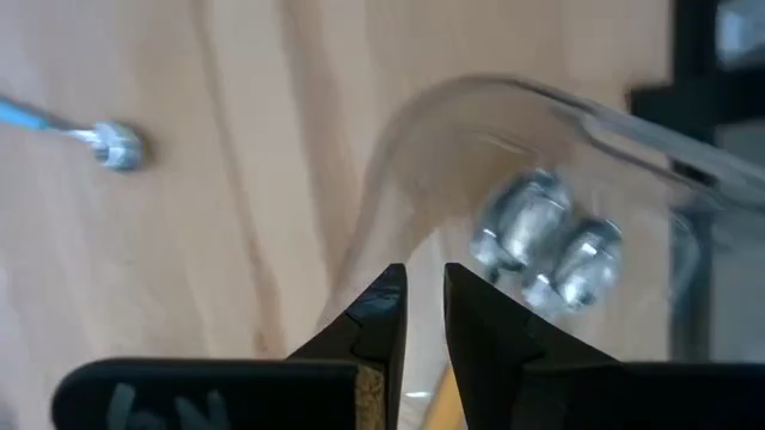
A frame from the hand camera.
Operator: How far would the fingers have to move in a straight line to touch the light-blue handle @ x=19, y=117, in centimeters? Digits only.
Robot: 27.9
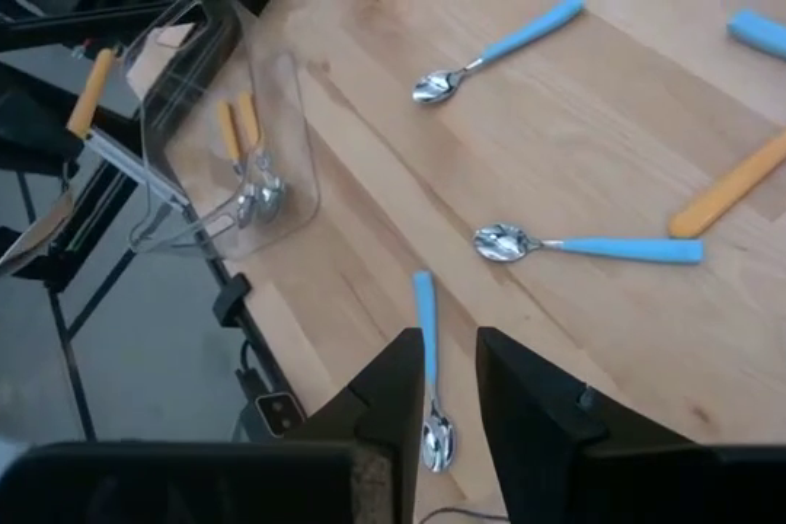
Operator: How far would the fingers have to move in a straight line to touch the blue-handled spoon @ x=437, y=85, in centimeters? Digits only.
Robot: 35.4
